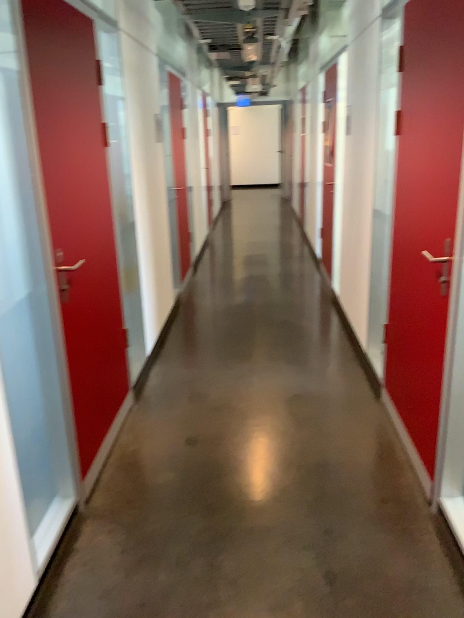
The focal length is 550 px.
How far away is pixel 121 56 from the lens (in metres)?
3.04

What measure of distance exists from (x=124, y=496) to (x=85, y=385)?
1.75 feet

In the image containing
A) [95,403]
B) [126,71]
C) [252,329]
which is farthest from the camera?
[252,329]

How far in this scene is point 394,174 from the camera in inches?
103

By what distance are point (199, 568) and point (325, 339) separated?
8.10 ft

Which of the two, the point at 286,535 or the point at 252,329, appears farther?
the point at 252,329

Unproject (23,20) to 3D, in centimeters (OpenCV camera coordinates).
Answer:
(-72, -99, 187)

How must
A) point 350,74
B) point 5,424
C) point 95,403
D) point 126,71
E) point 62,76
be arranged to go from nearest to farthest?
point 5,424, point 62,76, point 95,403, point 126,71, point 350,74

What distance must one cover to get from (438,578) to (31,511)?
1.46m

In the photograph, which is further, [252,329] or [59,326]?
[252,329]

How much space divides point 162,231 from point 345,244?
1495 mm

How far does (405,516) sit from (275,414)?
1.04 m

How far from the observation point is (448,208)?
2.21 meters

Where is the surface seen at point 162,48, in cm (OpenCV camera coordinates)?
(-55, -208, 434)

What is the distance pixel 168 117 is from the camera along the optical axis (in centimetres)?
467

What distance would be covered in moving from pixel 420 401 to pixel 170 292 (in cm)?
268

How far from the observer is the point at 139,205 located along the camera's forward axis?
11.6 feet

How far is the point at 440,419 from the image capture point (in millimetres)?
2312

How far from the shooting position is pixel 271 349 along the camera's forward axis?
163 inches

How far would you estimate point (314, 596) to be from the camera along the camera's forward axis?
1.94 m

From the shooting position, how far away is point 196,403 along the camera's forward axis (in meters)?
3.36

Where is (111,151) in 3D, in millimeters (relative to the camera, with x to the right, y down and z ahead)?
(-634, -828, 2867)

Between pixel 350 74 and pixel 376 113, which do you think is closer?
pixel 376 113
